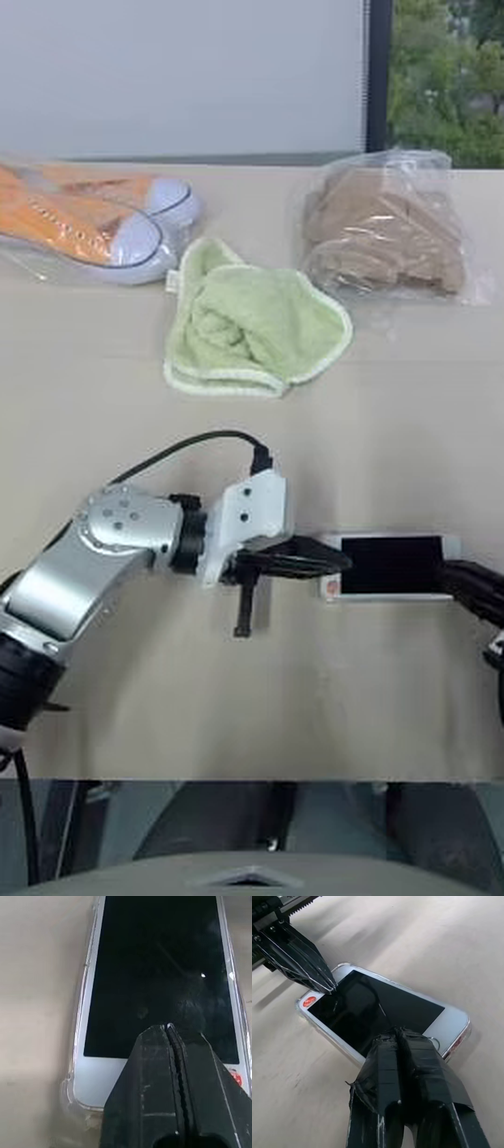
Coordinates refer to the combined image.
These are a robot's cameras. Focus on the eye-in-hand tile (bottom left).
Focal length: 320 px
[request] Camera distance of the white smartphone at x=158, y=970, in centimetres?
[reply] 12.4
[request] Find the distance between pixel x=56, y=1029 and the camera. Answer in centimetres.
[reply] 11.8
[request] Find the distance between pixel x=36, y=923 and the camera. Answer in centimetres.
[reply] 15.4
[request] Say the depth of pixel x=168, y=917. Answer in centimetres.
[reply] 13.9
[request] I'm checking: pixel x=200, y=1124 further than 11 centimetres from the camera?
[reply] Nope
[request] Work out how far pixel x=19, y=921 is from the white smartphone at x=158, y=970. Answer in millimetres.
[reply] 77
